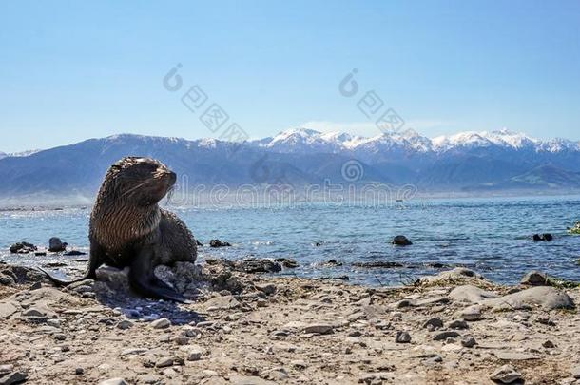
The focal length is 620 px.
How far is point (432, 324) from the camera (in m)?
8.141
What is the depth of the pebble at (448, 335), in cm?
751.2
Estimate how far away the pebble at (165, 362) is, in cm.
622.7
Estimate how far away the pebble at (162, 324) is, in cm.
827.3
